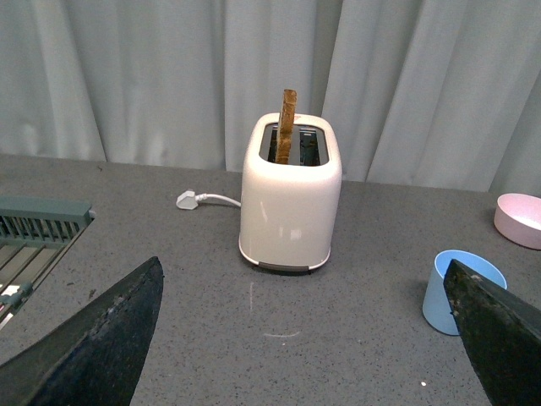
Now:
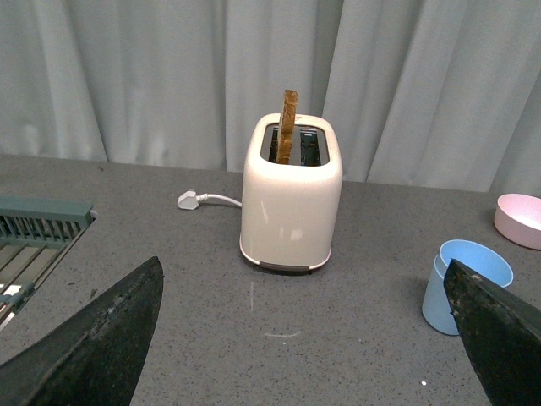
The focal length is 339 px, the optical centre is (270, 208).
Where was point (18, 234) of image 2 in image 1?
[16, 234]
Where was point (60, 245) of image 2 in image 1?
[59, 245]
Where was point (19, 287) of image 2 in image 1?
[17, 287]
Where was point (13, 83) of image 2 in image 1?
[12, 82]
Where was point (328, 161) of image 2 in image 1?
[327, 160]
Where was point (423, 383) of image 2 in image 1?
[423, 384]
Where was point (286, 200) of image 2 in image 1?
[286, 200]
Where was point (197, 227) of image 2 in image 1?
[196, 227]
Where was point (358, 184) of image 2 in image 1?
[358, 184]
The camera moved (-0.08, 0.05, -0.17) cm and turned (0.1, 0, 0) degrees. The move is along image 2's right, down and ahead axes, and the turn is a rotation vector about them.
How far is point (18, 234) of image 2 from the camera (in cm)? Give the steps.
Match in image 1: (16, 234)
Lens distortion: small
Corrected for the turn = (16, 234) rotated by (-0.1, 0, 0) degrees = (16, 235)
Shift in x = 16 − 18 = -2 px, too small to triangulate
Depth ≈ 61.4 cm
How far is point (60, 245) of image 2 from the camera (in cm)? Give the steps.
Match in image 1: (59, 245)
Lens distortion: small
Corrected for the turn = (59, 245) rotated by (-0.1, 0, 0) degrees = (59, 246)
Shift in x = 59 − 60 = -1 px, too small to triangulate
Depth ≈ 59.9 cm
